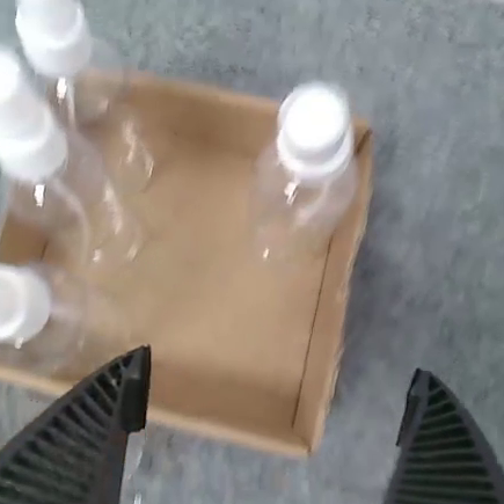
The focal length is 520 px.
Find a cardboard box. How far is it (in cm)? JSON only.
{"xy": [242, 335], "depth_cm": 27.3}
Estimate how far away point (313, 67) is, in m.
0.30
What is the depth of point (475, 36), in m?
0.30
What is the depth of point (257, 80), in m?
0.30
